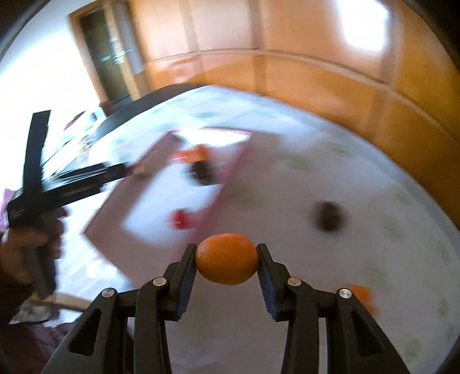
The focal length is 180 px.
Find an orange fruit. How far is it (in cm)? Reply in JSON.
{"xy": [226, 259], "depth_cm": 9.5}
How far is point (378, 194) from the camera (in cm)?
22.9
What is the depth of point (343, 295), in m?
0.060
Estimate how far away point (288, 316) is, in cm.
6.2
